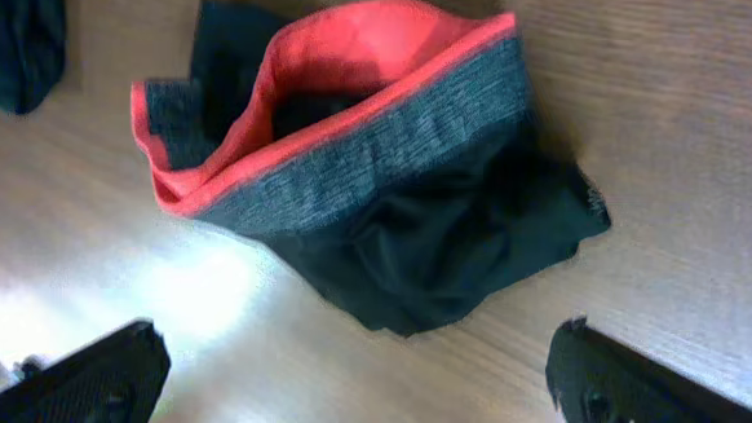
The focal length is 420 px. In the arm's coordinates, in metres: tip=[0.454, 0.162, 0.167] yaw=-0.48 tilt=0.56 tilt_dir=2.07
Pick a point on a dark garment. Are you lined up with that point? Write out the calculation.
Dark garment: at (383, 175)
Going straight down, the gripper lands at: (473, 234)
Gap right in the image ≈ -0.042 m
Gap up in the image ≈ 0.027 m
Image right, in the arm's axes = (cos(yaw), sin(yaw)) = (cos(-0.48), sin(-0.48)) = (0.887, -0.462)
Image up, in the arm's axes = (-sin(yaw), cos(yaw)) = (0.462, 0.887)
Move = gap right * image right + gap up * image up = -0.042 * (0.887, -0.462) + 0.027 * (0.462, 0.887) = (-0.025, 0.043) m
Goal = tip + move = (0.454, 0.162) + (-0.025, 0.043) = (0.429, 0.205) m
Distance to move = sqrt((-0.025)^2 + 0.043^2) = 0.050 m
Lined up (within 0.02 m)? 0.050 >= 0.02, so no
